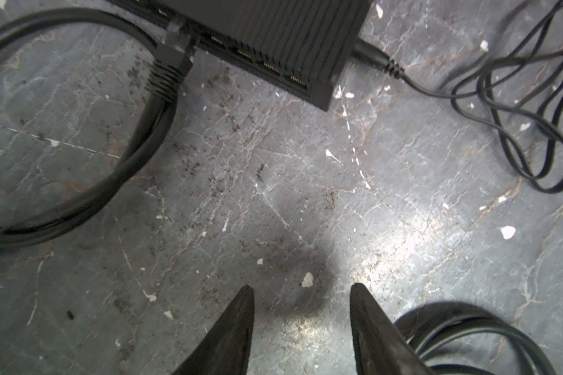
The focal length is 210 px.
(1) Moving the switch @ (278, 35) only sideways to close the gap with the black plug @ (177, 32), does it go left or right?
Solution: left
(2) Which direction, right or left from the camera's perspective, does the switch @ (278, 35) travel if someone pushes it directly toward the black plug @ (177, 32)?
Solution: left
